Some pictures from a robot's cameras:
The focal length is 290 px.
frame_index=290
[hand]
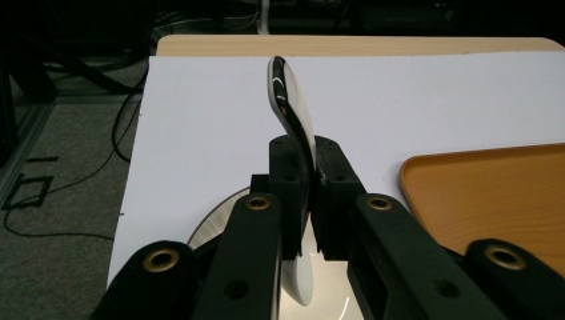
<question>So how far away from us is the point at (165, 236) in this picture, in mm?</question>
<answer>237 millimeters.</answer>
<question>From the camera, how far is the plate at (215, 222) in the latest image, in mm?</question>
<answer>Roughly 214 millimeters from the viewpoint.</answer>
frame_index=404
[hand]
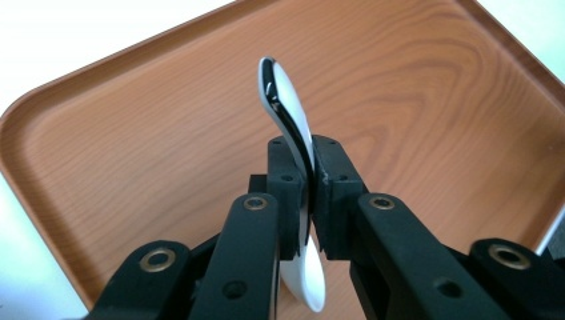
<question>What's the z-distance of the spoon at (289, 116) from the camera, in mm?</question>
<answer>Its depth is about 82 millimeters.</answer>
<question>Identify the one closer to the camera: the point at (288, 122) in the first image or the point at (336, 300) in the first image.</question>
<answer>The point at (288, 122) in the first image sits closer.</answer>
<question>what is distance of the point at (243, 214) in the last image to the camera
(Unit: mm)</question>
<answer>Approximately 72 millimeters.</answer>
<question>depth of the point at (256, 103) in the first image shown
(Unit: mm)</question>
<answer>349 millimeters, roughly.</answer>
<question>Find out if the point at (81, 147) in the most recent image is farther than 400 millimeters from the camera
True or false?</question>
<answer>false</answer>
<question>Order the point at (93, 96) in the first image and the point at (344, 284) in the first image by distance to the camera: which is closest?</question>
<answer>Looks like the point at (344, 284) in the first image.</answer>
